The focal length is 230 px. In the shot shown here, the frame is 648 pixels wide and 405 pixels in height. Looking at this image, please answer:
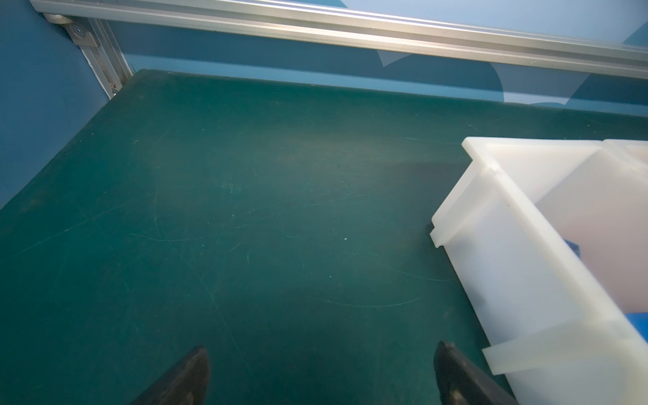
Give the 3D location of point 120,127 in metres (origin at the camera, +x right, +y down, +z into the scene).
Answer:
(-0.224, -0.091, 0.254)

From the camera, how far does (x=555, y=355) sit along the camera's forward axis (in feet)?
0.350

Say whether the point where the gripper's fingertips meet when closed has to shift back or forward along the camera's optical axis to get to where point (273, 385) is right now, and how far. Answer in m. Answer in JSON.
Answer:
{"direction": "forward", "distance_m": 0.037}

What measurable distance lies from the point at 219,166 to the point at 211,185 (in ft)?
0.085

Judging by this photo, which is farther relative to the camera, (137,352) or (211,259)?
(211,259)

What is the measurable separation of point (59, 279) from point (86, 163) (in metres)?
0.117

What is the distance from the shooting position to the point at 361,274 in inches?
6.96

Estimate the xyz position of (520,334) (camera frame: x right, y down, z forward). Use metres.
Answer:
(0.114, 0.064, 0.129)

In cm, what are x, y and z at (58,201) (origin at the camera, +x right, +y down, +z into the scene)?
(-21.9, -1.0, 18.9)

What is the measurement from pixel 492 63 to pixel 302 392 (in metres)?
0.482

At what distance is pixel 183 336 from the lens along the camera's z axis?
14.1cm

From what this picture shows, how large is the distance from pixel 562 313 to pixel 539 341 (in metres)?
0.019

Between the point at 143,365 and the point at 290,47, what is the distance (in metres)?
0.370

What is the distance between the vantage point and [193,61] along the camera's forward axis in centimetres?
33.6

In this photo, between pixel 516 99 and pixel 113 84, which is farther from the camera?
pixel 516 99

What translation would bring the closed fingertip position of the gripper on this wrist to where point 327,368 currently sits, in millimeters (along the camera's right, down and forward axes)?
(5, 37, 45)

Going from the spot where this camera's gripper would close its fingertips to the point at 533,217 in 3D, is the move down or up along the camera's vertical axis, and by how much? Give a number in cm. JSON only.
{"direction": "up", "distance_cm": 5.0}

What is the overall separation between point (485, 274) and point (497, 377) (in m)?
0.059

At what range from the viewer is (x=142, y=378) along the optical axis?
128mm

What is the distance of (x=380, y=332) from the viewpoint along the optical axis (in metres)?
0.154

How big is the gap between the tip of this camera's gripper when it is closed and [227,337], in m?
0.079

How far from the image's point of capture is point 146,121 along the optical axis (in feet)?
0.862

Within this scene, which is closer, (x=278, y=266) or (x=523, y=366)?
(x=523, y=366)

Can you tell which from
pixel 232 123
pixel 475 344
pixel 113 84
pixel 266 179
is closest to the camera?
pixel 475 344

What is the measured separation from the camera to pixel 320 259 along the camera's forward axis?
0.593ft

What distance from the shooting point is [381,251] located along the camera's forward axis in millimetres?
190

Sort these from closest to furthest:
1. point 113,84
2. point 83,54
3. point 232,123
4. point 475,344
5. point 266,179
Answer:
1. point 475,344
2. point 266,179
3. point 232,123
4. point 83,54
5. point 113,84
